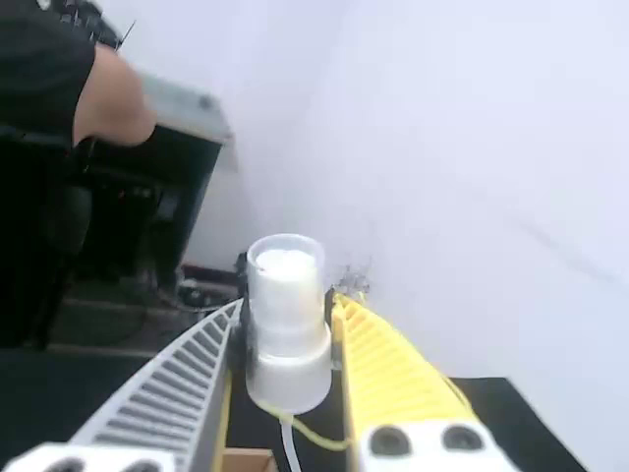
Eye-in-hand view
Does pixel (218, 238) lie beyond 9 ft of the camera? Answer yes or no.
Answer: no
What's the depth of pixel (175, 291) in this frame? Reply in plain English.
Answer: In camera coordinates, pixel (175, 291) has a depth of 5.9 ft.
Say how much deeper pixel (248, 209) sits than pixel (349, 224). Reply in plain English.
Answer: In this image, pixel (248, 209) is behind pixel (349, 224) by roughly 1.6 ft.
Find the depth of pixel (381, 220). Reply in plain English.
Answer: From the lens, pixel (381, 220) is about 3.6 ft away.
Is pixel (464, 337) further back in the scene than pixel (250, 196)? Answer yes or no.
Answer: no
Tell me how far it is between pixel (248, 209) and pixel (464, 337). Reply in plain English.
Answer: The estimated distance from pixel (464, 337) to pixel (248, 209) is 3.5 ft.
